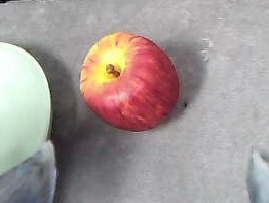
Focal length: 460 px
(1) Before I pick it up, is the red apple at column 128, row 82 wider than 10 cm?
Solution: no
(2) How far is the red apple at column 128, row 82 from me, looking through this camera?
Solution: about 12.5 in
